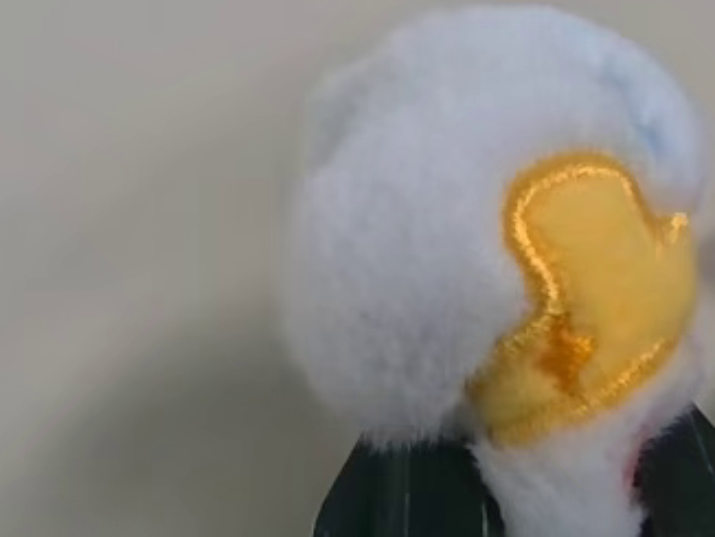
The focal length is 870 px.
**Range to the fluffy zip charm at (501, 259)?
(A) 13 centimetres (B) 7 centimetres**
(B) 7 centimetres

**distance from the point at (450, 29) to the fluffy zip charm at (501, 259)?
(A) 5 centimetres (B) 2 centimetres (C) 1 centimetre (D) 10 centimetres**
(B) 2 centimetres

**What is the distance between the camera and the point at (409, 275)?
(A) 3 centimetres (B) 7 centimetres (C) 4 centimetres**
(B) 7 centimetres

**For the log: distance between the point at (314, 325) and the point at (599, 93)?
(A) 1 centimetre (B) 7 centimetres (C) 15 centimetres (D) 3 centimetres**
(D) 3 centimetres

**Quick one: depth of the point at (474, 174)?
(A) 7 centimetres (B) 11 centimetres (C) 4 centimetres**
(A) 7 centimetres

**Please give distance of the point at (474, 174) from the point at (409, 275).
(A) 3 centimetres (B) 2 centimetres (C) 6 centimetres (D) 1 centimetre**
(D) 1 centimetre

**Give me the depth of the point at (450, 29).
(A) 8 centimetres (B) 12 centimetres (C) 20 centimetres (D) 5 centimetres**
(A) 8 centimetres

